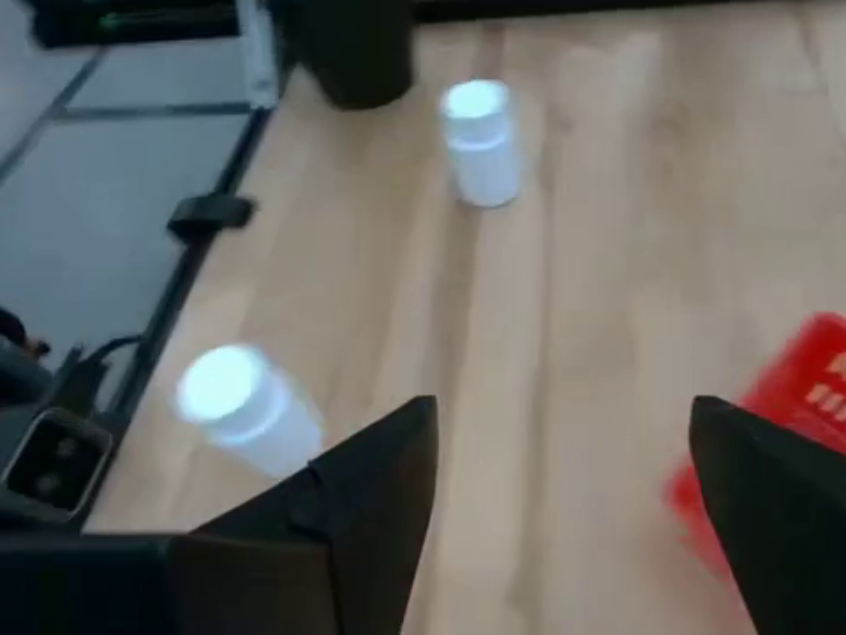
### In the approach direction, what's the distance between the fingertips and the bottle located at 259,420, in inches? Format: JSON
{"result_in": 4.5}

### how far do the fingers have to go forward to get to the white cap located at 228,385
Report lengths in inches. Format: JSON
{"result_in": 4.5}

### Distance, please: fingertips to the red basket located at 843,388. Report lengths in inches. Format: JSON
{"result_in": 7.8}

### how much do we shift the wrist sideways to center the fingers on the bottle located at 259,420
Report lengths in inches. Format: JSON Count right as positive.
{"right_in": -4.5}

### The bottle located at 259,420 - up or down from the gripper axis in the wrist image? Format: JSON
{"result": "down"}

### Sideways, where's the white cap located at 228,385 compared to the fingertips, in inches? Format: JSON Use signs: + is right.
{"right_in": -5.0}

